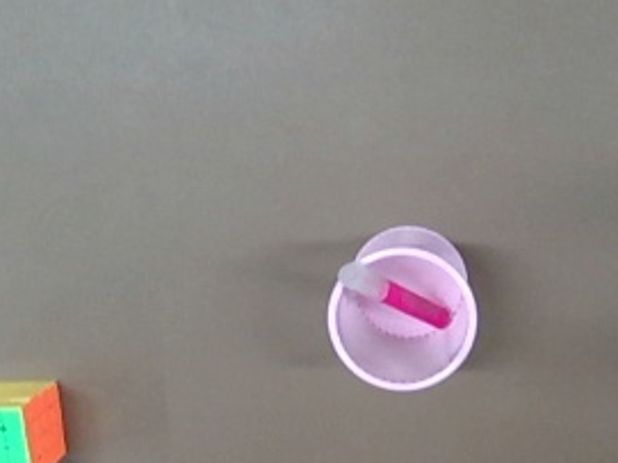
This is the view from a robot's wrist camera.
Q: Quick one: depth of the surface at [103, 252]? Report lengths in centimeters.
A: Its depth is about 65.3 centimeters.
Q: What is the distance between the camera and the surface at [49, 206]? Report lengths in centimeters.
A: It's 65.3 centimeters away.
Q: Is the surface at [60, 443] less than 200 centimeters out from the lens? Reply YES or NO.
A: YES
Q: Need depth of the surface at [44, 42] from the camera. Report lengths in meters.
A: I'd say 0.634 meters.
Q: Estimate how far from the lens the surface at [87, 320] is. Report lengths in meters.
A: Looks like 0.664 meters.
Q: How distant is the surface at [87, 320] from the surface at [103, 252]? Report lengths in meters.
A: 0.054 meters
